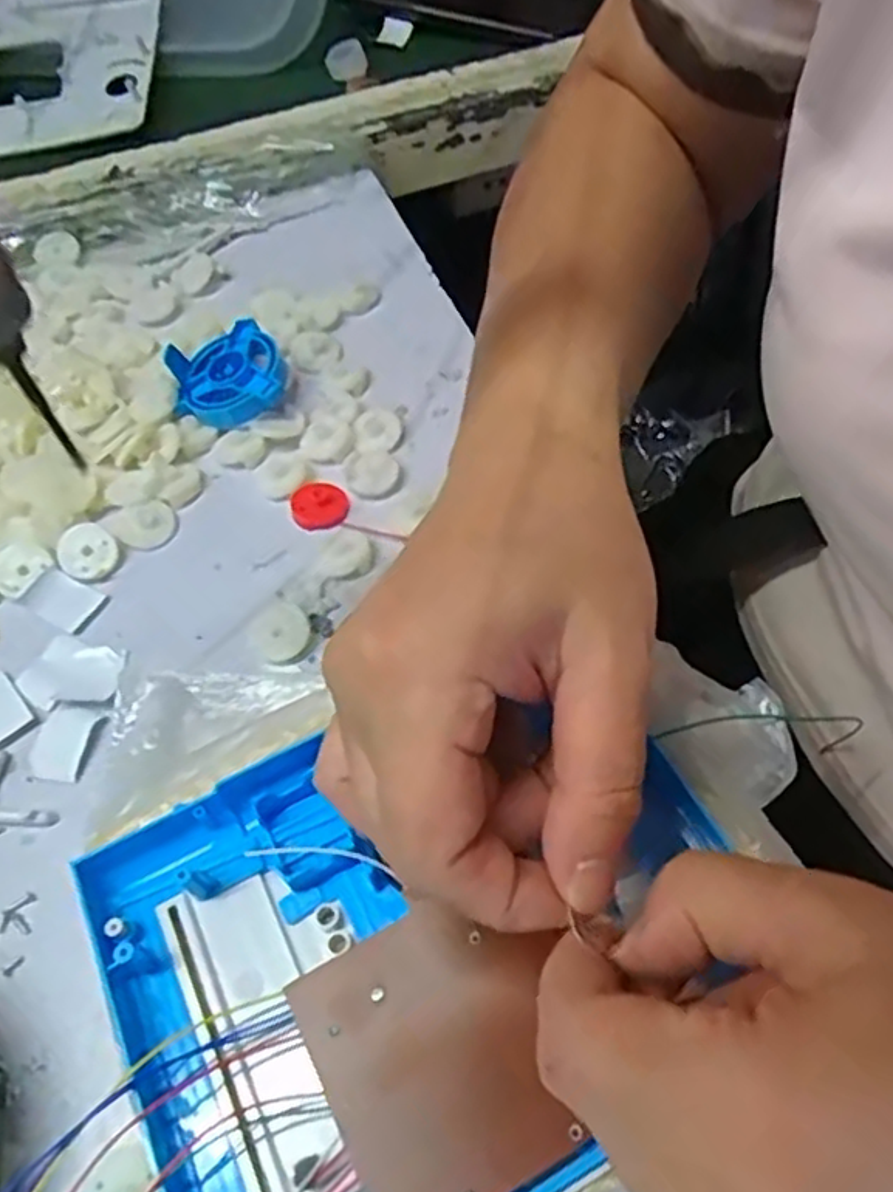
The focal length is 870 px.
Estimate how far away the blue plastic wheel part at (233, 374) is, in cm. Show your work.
Opposite edges: (175, 407), (288, 368)
Real size ≈ 5.4 cm
Apparent size = √((288 - 175)² + (407 - 368)²) = 120 px
Distance from the camera = focal length · real size / apparent size = 870 · 5.4 / 120 = 39.1 cm
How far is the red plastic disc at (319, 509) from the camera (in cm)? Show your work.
Opposite edges: (288, 506), (350, 506)
Real size ≈ 2.6 cm
Apparent size = 350 - 288 = 62 px
Distance from the camera = focal length · real size / apparent size = 870 · 2.6 / 62 = 36.5 cm
